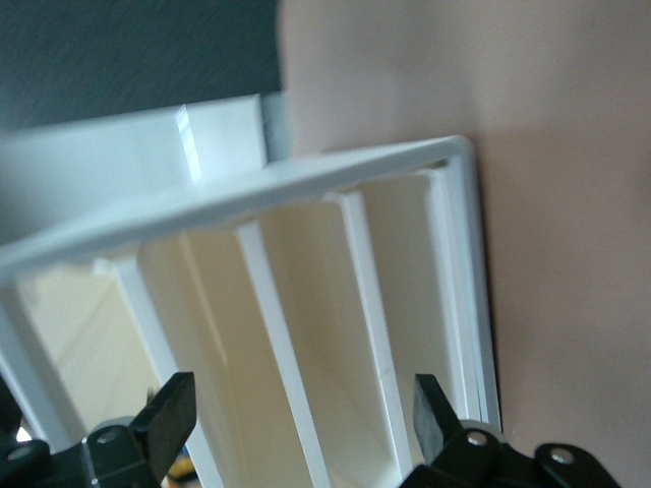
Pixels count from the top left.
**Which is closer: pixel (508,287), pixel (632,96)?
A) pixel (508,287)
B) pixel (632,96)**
B)

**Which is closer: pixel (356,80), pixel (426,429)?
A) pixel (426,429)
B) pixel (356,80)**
A)

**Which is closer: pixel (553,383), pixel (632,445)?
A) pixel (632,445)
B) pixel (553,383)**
A)

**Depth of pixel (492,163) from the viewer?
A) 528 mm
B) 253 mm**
B)

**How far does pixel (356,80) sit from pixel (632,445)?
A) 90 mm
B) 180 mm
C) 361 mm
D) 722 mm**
C)

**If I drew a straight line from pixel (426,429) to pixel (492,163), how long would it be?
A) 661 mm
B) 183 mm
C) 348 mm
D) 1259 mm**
B)

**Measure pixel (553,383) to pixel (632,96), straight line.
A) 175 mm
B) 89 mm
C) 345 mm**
A)

